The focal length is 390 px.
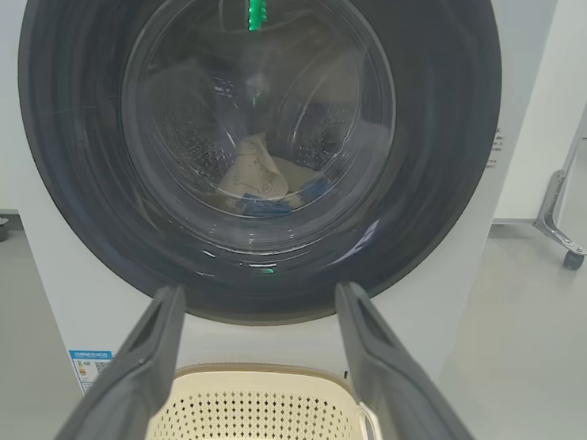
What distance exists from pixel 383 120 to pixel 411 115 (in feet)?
0.096

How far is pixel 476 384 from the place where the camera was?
0.792 meters

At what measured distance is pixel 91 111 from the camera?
383 millimetres

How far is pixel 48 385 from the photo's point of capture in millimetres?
527

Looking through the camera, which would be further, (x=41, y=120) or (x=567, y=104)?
(x=567, y=104)

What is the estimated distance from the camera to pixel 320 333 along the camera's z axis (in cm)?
52.0

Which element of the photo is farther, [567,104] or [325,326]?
[567,104]

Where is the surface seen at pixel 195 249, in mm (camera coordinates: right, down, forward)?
(-117, 36, 454)

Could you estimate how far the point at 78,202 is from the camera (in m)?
0.403

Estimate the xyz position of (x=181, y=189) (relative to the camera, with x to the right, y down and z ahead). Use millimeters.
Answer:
(-134, -36, 458)

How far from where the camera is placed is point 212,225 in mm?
465

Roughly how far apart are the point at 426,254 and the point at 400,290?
7.5 centimetres

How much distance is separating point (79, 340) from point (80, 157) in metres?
0.281

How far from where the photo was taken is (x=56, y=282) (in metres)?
0.466

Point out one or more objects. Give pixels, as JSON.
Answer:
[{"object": "shut washing machine door", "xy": [258, 107]}]

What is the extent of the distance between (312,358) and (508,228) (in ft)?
3.103

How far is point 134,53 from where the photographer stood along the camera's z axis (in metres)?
0.383

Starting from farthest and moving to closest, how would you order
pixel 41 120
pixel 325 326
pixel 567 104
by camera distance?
pixel 567 104, pixel 325 326, pixel 41 120
